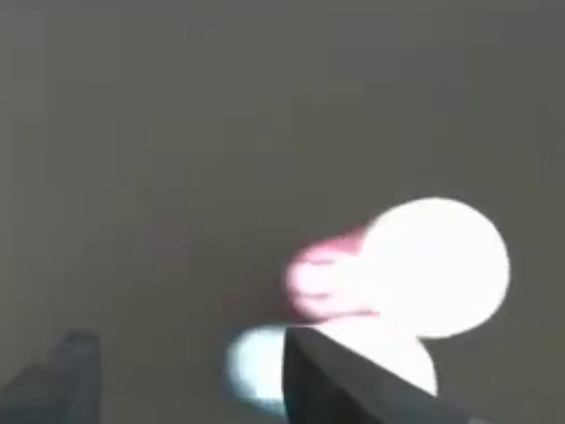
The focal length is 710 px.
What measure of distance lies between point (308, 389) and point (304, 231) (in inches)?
4.44

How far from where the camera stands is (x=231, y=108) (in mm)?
203

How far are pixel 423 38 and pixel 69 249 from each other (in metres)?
0.12

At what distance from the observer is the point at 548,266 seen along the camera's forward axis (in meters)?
0.23

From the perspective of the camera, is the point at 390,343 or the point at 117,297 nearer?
the point at 390,343

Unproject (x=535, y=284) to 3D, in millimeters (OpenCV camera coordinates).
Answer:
(70, 21, 223)

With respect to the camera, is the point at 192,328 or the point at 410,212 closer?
the point at 410,212

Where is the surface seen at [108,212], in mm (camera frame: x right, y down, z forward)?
(-47, 0, 188)

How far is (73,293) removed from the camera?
182mm

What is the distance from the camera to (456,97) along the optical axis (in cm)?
22.4

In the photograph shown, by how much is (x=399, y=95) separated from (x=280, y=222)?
0.05 m

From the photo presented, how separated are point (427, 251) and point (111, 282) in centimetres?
8.3

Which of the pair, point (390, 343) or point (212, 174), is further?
point (212, 174)

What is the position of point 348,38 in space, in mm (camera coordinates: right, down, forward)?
(17, -50, 216)

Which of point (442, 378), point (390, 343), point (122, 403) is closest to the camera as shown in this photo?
point (390, 343)

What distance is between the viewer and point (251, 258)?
19.8 centimetres

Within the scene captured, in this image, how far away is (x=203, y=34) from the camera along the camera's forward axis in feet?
0.67

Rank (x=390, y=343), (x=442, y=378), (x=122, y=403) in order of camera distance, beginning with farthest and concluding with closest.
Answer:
1. (x=442, y=378)
2. (x=122, y=403)
3. (x=390, y=343)

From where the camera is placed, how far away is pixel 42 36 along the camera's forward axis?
0.19 m

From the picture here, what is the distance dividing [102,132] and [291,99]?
0.06 metres

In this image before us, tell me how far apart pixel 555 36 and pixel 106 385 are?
0.552 feet

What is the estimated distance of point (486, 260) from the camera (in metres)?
0.15

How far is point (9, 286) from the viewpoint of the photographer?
0.579ft
